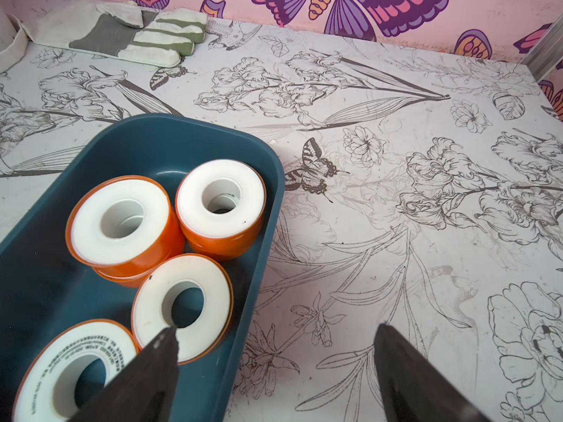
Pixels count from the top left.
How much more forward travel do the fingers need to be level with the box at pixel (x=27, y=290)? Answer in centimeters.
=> 6.5 centimeters.
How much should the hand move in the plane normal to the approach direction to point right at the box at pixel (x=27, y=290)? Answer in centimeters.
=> 17.8 centimeters left, 4.2 centimeters down.
